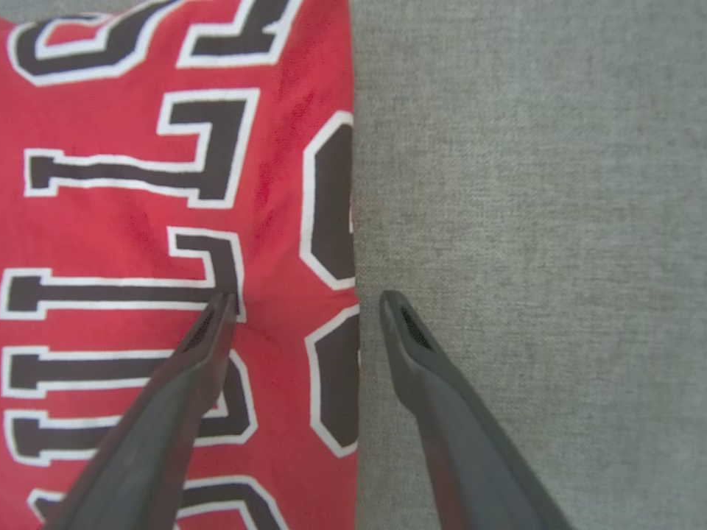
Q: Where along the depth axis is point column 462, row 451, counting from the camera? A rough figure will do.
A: about 6 centimetres
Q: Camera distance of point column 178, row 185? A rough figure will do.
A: about 10 centimetres
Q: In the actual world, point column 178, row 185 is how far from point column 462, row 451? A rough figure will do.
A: about 9 centimetres
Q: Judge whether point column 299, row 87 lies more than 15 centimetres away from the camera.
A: nope
